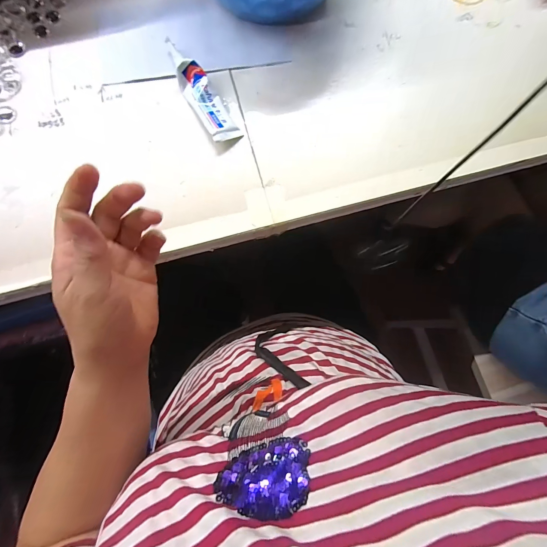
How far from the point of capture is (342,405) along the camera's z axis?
0.23 m

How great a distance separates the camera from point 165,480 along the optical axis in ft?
0.69

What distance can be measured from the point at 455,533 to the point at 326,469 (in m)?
0.08

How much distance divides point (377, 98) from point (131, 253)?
0.34 metres

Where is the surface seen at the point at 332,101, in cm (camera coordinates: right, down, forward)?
(7.4, -21.7, 35.3)

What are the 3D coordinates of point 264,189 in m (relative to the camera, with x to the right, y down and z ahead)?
(-0.010, -0.099, 0.328)

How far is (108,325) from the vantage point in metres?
0.19

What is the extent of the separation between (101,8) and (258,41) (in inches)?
8.50

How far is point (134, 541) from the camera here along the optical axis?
180 millimetres

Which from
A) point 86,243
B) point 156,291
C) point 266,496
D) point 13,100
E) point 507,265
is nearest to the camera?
point 86,243

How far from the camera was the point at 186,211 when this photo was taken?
12.57 inches

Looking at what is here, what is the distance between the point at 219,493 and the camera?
19.7 cm

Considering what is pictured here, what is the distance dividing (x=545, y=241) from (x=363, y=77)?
0.51 meters

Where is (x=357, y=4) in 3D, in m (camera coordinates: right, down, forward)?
(0.113, -0.363, 0.378)

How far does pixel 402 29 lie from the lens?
1.233 feet

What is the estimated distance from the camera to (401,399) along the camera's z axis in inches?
8.73

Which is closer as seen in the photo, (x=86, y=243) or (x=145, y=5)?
(x=86, y=243)

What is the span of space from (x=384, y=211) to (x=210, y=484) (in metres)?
0.93

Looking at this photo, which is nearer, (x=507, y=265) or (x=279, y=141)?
(x=279, y=141)

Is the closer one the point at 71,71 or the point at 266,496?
the point at 266,496

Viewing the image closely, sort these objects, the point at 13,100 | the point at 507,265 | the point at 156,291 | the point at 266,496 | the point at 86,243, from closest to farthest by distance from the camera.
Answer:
the point at 86,243, the point at 266,496, the point at 156,291, the point at 13,100, the point at 507,265

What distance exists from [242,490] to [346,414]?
0.09 meters

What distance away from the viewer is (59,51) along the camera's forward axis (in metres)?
0.35
